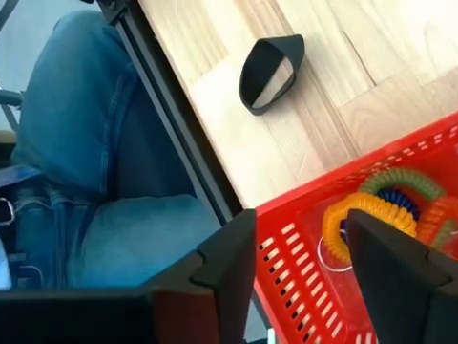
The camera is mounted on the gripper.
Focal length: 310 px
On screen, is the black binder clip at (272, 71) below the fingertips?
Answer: no
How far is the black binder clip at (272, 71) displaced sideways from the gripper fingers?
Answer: 0.5 inches to the left
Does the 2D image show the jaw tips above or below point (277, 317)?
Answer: above
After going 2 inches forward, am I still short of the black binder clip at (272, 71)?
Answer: yes
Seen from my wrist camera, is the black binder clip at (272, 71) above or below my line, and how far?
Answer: 1.8 inches up
